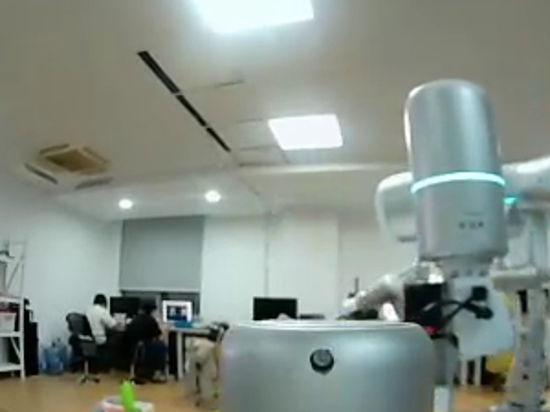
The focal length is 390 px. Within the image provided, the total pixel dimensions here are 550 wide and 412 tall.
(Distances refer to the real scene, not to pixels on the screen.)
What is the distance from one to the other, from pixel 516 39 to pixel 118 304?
216.08 inches

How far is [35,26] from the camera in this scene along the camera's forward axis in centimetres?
197.4

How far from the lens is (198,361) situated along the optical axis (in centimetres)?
358.1

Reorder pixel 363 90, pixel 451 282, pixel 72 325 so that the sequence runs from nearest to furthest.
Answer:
pixel 451 282, pixel 363 90, pixel 72 325

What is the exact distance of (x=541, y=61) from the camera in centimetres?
211.1

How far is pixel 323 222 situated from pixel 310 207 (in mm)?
275

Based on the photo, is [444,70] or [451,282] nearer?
[451,282]

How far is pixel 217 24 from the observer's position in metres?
2.076

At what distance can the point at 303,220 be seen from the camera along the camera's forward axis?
204.15 inches

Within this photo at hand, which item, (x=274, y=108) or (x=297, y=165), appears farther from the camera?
(x=297, y=165)

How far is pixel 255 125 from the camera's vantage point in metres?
3.474

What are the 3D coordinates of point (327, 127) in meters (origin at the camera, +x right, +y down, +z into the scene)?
(0.457, -0.717, 3.443)

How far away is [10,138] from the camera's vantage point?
11.091 ft

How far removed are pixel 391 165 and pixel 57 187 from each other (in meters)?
4.351

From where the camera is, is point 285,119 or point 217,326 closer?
point 285,119

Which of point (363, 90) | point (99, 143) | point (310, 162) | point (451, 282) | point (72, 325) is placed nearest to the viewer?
point (451, 282)

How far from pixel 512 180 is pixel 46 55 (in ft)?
9.365

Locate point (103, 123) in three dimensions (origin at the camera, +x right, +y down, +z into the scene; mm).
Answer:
(-1608, -792, 3327)

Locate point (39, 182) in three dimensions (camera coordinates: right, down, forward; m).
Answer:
(-3.199, -0.408, 4.559)

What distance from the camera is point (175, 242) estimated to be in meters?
5.472

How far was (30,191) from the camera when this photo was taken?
14.993 ft

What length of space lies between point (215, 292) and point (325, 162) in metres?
2.338

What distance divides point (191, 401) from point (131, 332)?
151.2 cm
